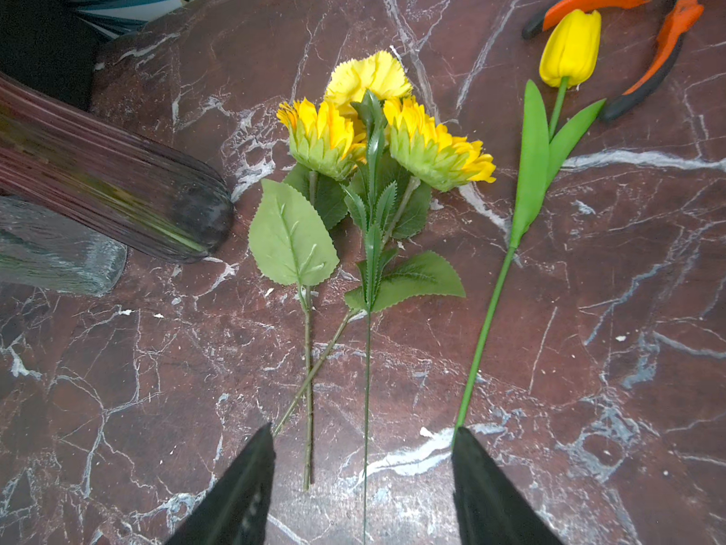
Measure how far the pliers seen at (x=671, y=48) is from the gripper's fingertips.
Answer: 31.1 cm
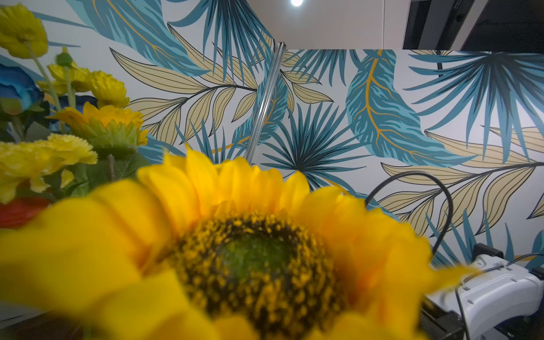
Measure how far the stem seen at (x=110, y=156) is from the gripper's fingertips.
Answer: 23.8 cm
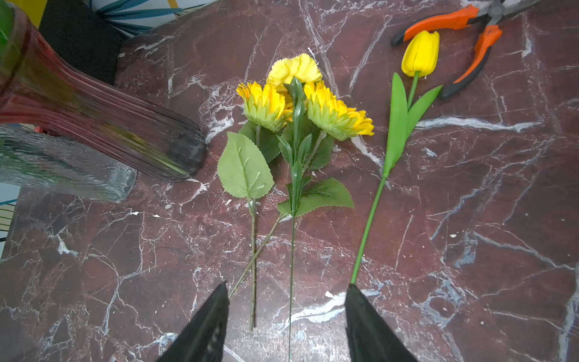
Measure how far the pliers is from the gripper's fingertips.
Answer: 34.5 cm
